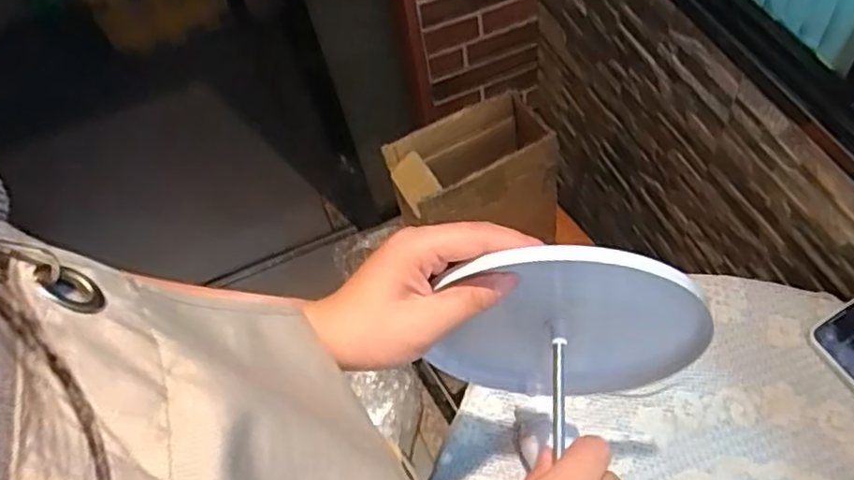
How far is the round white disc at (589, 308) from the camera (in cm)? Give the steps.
Opposite edges: (435, 343), (711, 341)
True size ~ 18.3 cm
Size in the image = sqrt((711 - 435)**2 + (343 - 341)**2) = 276 px
Focal length ~ 670 px
Depth = focal length * true size / size in the image = 670 * 18.3 / 276 = 44.4 cm
